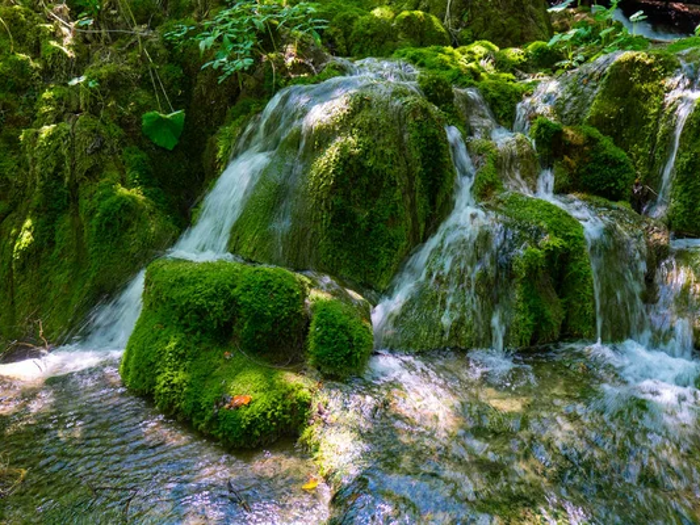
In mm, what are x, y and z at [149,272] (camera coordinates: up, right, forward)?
(-90, -1833, 4516)

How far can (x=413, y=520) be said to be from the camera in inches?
104

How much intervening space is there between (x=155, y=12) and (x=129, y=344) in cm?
694

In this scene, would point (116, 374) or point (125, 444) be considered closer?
point (125, 444)

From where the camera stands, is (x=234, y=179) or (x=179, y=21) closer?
(x=234, y=179)

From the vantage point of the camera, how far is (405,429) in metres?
3.37

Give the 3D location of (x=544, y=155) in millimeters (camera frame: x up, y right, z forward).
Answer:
(1403, 2548, 6412)

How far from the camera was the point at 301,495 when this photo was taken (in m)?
2.83

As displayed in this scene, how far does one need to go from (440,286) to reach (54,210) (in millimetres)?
4886

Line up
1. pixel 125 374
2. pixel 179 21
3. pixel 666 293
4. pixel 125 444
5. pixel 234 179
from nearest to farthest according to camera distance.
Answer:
pixel 125 444
pixel 125 374
pixel 666 293
pixel 234 179
pixel 179 21

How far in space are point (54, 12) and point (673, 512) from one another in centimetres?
924

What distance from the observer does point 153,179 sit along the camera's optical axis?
6.63m

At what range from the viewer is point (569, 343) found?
4778mm

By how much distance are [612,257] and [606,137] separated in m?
2.19

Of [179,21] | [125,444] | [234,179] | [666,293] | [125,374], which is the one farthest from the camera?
[179,21]

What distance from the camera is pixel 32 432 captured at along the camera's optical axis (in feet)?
11.2

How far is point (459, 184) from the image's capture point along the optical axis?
225 inches

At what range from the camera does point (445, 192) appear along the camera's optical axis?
545cm

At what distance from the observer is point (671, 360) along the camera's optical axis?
4531 mm

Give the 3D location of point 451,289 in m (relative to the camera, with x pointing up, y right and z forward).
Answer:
(-0.27, 1.01, 4.89)

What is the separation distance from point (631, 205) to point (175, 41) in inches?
269

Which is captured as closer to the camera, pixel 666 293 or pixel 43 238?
pixel 666 293

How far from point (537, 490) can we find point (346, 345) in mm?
1697
